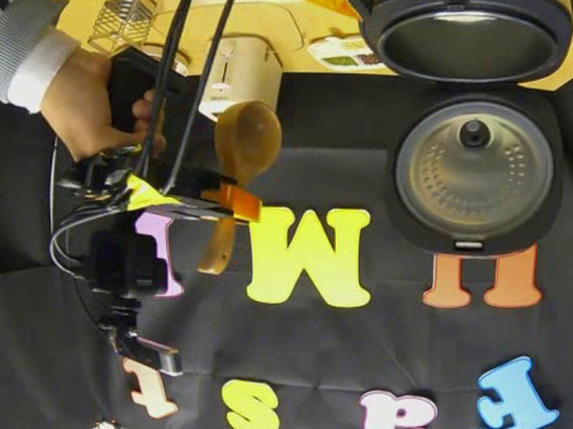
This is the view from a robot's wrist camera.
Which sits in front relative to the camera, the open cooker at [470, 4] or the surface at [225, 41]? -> open cooker at [470, 4]
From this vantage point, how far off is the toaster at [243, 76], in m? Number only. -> 0.689
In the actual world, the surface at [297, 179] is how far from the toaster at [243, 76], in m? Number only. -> 0.395
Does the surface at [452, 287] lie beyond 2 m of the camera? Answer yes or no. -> no
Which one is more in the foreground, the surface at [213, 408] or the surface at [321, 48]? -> surface at [321, 48]
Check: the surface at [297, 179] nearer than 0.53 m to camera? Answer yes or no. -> no
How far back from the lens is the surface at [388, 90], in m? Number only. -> 0.939
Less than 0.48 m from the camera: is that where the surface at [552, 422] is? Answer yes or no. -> no
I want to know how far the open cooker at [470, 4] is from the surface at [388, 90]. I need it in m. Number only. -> 0.687
